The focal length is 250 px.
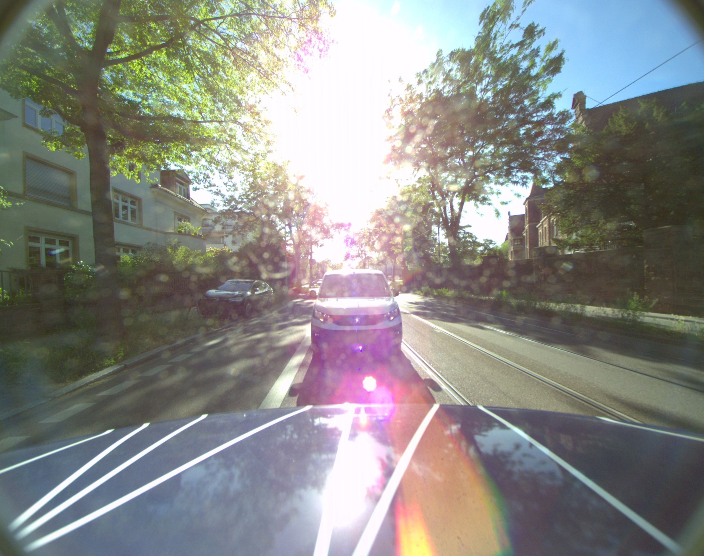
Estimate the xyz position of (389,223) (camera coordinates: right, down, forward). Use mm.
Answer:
(4307, -6865, 29782)

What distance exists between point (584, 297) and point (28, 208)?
949 inches

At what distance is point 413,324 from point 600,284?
8060 mm

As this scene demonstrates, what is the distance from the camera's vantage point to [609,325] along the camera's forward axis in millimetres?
6974

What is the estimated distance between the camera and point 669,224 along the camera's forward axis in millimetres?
11635

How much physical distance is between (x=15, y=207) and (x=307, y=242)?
31274 millimetres

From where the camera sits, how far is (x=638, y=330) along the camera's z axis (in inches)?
249

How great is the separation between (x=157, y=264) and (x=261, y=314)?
5013mm

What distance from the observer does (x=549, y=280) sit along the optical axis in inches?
486

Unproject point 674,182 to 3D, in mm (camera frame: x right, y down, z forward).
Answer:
(12676, -3897, 9758)

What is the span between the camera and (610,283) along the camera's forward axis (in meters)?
9.57

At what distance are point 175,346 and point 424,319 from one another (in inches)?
315

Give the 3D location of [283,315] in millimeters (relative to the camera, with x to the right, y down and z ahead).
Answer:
(-3315, 1654, 11686)

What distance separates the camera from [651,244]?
8.14m

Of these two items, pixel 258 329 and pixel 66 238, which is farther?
pixel 66 238

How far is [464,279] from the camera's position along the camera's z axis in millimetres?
21097

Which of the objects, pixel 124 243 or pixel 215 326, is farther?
pixel 124 243

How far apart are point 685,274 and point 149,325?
1547 centimetres

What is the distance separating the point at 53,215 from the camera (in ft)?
37.6

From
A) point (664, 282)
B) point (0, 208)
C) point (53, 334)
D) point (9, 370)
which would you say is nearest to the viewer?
point (9, 370)

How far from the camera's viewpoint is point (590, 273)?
33.8 feet

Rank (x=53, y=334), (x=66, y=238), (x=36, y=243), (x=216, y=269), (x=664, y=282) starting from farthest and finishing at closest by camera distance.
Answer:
(x=216, y=269), (x=36, y=243), (x=66, y=238), (x=664, y=282), (x=53, y=334)

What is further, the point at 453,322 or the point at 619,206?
the point at 619,206
